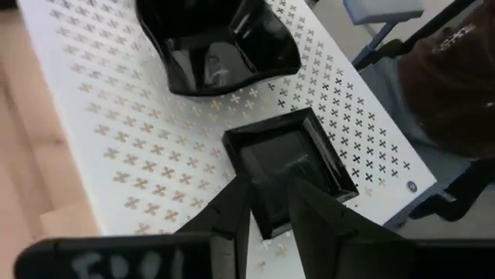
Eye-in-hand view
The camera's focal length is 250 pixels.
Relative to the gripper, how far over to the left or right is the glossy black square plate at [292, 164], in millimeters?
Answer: Probably 17 millimeters to the right.
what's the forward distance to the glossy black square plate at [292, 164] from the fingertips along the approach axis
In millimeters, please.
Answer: About 47 millimeters.
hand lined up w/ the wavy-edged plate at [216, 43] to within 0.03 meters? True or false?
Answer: False
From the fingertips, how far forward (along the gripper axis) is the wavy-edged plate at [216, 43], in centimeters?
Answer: Approximately 11.2 centimeters.
